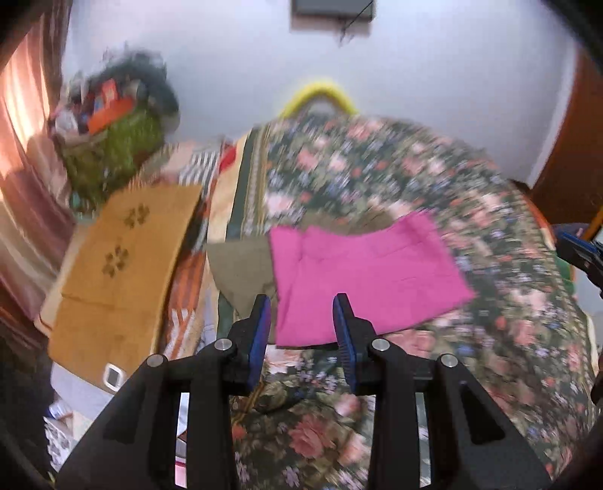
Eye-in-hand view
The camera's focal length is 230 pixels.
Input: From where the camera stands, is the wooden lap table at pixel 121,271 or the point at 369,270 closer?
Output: the point at 369,270
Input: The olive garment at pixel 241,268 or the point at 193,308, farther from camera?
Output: the point at 193,308
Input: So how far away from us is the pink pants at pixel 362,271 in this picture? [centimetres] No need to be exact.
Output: 31 centimetres
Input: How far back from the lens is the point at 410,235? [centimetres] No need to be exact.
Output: 31 centimetres
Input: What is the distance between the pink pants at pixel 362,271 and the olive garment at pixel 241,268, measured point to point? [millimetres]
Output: 168 millimetres
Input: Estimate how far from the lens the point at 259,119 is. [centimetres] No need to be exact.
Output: 123 centimetres
